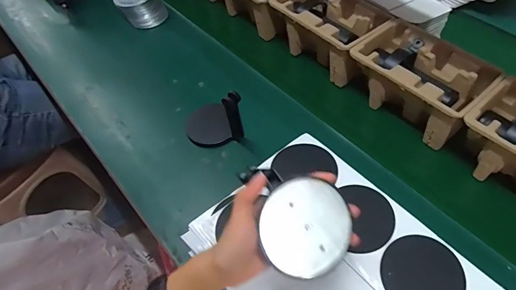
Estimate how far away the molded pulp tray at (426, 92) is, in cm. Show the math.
Edge pixels: (350, 49), (462, 124)
Physical size ≈ 24.6 cm
Size in the image = sqrt((462 - 350)^2 + (124 - 49)^2) = 135 px
Focal length ≈ 340 px
Distance = focal length * physical size / size in the image = 340 * 24.6 / 135 = 62.0 cm
